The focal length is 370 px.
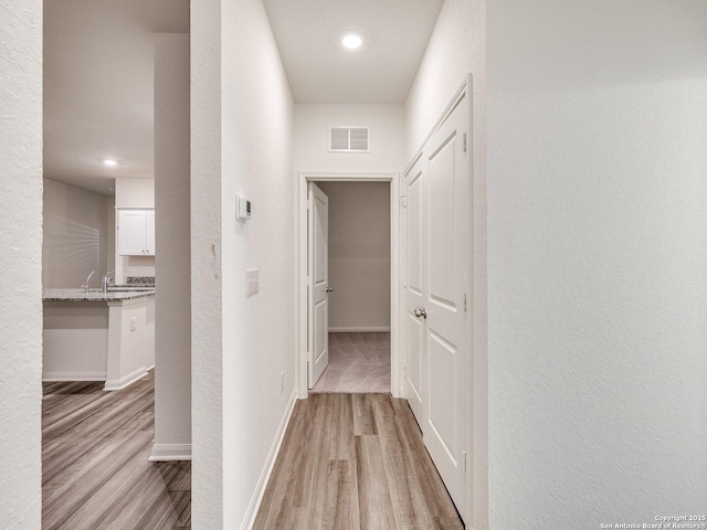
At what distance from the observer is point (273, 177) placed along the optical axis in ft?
7.84

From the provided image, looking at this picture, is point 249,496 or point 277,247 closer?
point 249,496

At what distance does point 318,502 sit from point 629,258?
5.96 ft

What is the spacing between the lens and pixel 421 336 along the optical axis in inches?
104

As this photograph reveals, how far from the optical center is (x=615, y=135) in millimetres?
1499

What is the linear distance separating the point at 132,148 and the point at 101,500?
4.21 m

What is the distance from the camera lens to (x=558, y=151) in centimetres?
148

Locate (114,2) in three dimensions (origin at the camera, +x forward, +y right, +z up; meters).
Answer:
(2.09, -1.35, 1.48)

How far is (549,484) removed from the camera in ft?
4.80

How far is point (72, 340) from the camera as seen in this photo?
151 inches

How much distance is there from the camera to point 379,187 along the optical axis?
6.57 meters

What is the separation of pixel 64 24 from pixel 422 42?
2241 millimetres

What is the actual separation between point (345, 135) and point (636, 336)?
265 centimetres

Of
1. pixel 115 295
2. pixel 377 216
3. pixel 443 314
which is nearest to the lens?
pixel 443 314

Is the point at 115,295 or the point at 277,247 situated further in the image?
the point at 115,295

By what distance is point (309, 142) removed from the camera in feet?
10.9

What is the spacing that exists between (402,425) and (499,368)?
5.10 feet

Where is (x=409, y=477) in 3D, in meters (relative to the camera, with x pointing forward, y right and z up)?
(2.09, 0.31, -1.20)

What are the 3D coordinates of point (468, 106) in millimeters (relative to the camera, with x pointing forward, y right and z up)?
(1592, 496, 681)

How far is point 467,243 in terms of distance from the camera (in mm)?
1631

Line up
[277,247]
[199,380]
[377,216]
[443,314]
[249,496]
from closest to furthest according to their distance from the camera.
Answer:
[199,380], [249,496], [443,314], [277,247], [377,216]

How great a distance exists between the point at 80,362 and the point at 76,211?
15.0 ft

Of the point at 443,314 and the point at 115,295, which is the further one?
the point at 115,295
